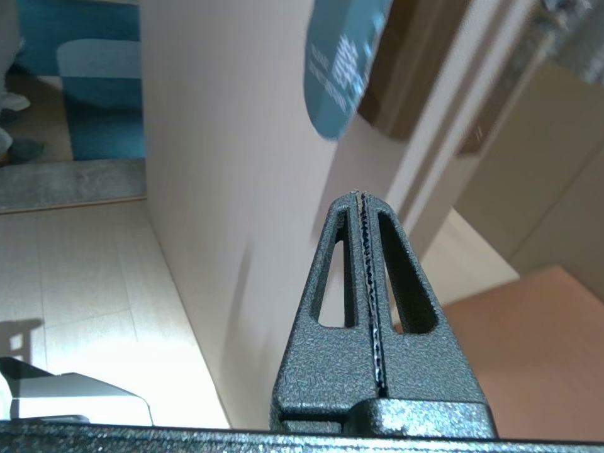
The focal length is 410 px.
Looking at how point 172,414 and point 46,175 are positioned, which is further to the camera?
point 46,175

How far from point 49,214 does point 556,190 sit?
134.9 centimetres

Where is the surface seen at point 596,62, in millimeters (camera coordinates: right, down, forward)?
(472, -262, 623)

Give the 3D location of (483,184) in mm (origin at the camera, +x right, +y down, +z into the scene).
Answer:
(419, -98, 916)

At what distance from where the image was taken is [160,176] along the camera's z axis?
1106 millimetres

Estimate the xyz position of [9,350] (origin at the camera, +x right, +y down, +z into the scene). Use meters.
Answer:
(-0.667, 0.283, 0.954)

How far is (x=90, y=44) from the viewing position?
212.6 cm

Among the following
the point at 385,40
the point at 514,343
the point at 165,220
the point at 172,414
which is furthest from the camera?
the point at 165,220

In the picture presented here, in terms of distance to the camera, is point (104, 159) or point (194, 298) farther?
point (104, 159)

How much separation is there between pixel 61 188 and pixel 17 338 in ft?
1.765

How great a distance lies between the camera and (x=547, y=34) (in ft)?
0.791

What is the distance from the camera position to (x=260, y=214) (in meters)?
0.562

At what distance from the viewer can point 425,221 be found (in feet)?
1.060

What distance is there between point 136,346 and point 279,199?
0.701 metres

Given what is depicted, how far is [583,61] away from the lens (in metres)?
0.632

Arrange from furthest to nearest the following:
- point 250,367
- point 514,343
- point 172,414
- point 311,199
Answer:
point 172,414 → point 250,367 → point 514,343 → point 311,199

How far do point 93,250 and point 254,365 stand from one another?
2.382 feet

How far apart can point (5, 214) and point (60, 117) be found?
0.566 metres

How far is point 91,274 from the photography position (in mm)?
1131

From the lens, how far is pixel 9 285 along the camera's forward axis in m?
1.068

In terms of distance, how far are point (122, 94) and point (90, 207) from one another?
2.481ft

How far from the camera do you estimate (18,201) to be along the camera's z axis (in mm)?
1265

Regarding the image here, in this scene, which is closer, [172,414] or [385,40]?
[385,40]
